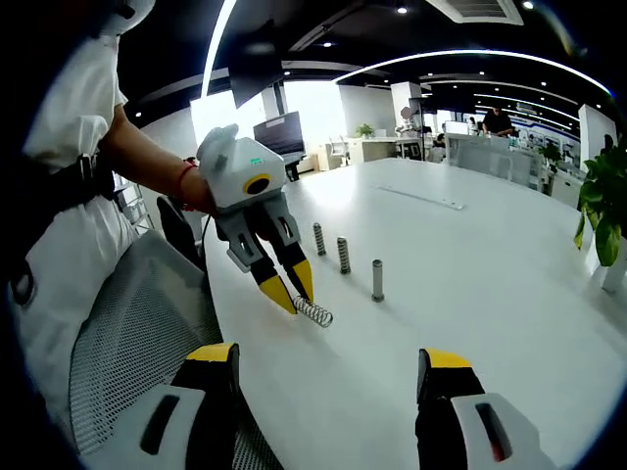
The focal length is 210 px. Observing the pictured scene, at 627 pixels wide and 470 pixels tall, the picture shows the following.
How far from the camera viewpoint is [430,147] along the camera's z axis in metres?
3.721

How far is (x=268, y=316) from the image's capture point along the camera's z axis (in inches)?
10.46

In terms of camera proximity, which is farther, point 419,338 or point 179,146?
point 179,146

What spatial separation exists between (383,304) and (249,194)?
8.07 inches

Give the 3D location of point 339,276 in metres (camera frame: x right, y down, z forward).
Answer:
(0.026, 0.040, 0.316)

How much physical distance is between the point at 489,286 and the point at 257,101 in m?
4.800

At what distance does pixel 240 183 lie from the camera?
0.169 m

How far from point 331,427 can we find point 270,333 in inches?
5.47

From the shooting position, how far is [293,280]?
23.3 centimetres

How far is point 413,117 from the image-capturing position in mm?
3347

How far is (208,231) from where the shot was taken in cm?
59.0

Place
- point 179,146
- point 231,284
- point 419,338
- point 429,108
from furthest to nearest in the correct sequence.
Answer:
1. point 179,146
2. point 429,108
3. point 231,284
4. point 419,338

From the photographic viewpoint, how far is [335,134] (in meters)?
4.599

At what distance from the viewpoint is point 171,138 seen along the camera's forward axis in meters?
2.839

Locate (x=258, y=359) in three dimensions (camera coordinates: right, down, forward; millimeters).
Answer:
(-75, 126, 209)

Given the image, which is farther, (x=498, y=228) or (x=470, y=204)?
(x=470, y=204)

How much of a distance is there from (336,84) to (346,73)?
0.408 metres
